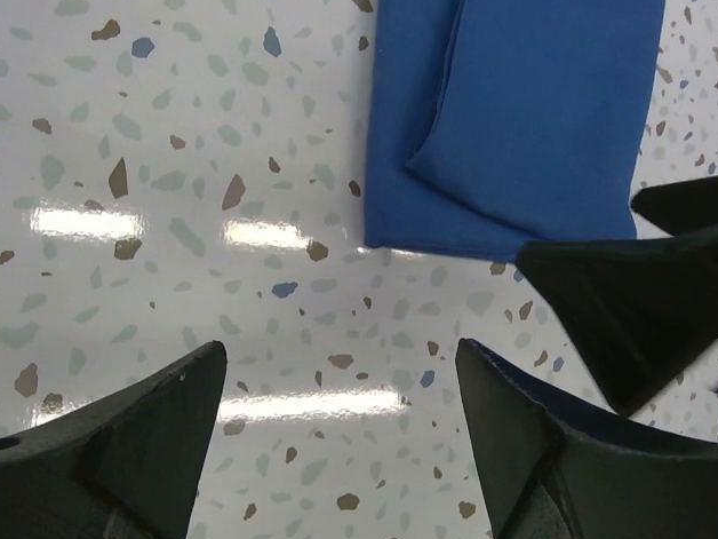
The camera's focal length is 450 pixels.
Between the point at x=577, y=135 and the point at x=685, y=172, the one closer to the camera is the point at x=577, y=135.
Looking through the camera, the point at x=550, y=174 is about 35.8 cm away.
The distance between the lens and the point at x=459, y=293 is 38.8 cm.
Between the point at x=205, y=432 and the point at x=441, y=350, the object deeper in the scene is the point at x=441, y=350.
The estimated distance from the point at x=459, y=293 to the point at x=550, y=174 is 12.3 cm.
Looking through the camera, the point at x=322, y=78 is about 34.4 cm away.
